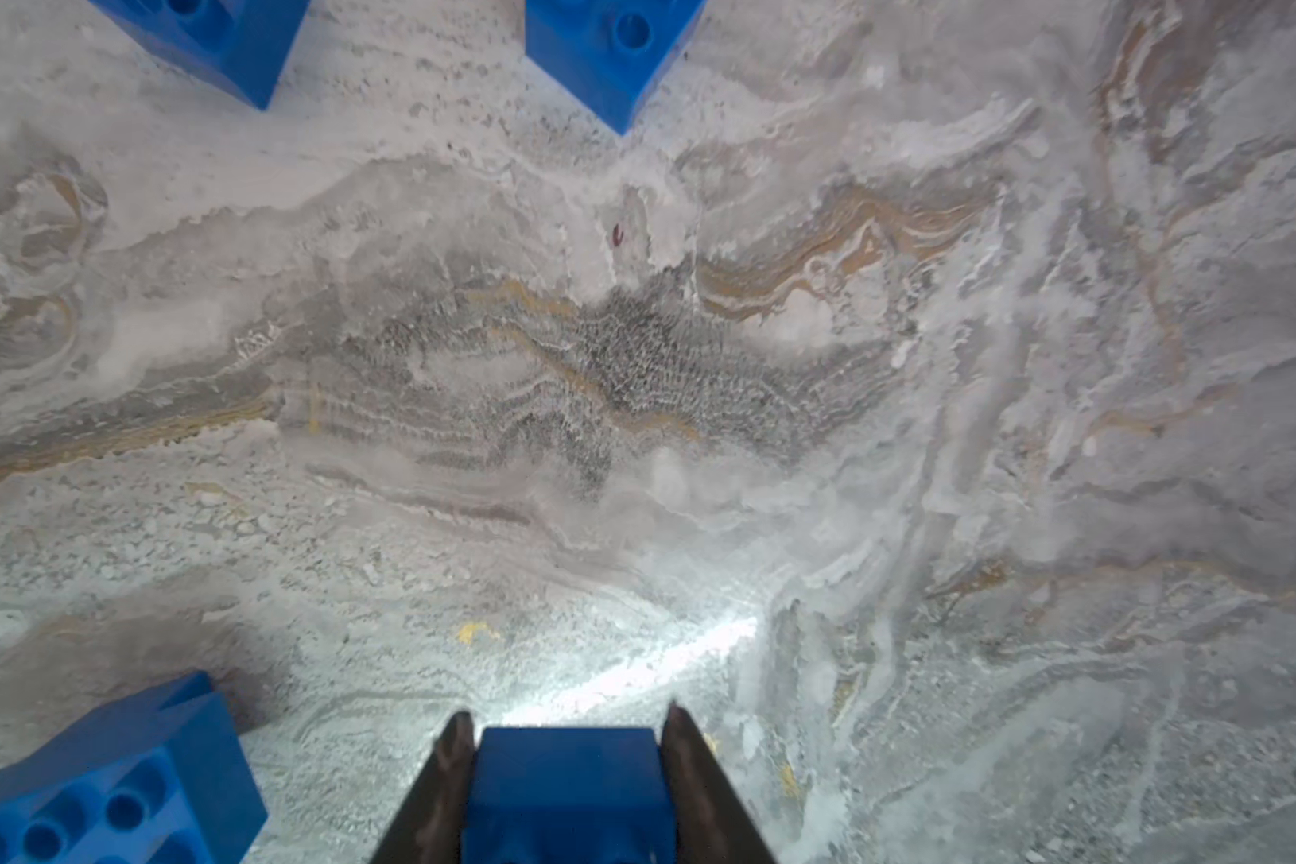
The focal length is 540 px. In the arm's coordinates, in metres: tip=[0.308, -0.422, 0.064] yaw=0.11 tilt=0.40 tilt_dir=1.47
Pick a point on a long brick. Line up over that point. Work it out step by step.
Long brick: at (60, 806)
Where the gripper would land: (571, 734)
Offset right in the image ~ -0.098 m
Offset up in the image ~ -0.017 m
Image right, in the arm's axes = (cos(yaw), sin(yaw)) = (cos(0.11), sin(0.11)) = (0.994, 0.110)
Image up, in the arm's axes = (-sin(yaw), cos(yaw)) = (-0.110, 0.994)
Move = offset right * image right + offset up * image up = -0.098 * (0.994, 0.110) + (-0.017) * (-0.110, 0.994) = (-0.096, -0.028) m
Goal = tip + move = (0.308, -0.422) + (-0.096, -0.028) = (0.212, -0.450) m
Length of the move = sqrt((-0.096)**2 + (-0.028)**2) = 0.100 m
Lined up before moving (within 0.02 m)? 0.100 >= 0.02, so no
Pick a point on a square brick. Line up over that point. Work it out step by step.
Square brick: at (202, 21)
Where the gripper would land: (571, 734)
Offset right in the image ~ -0.073 m
Offset up in the image ~ 0.129 m
Image right, in the arm's axes = (cos(yaw), sin(yaw)) = (cos(0.11), sin(0.11)) = (0.994, 0.110)
Image up, in the arm's axes = (-sin(yaw), cos(yaw)) = (-0.110, 0.994)
Move = offset right * image right + offset up * image up = -0.073 * (0.994, 0.110) + 0.129 * (-0.110, 0.994) = (-0.087, 0.120) m
Goal = tip + move = (0.308, -0.422) + (-0.087, 0.120) = (0.221, -0.302) m
Length of the move = sqrt((-0.087)**2 + 0.120**2) = 0.148 m
Lined up before moving (within 0.02 m)? 0.148 >= 0.02, so no
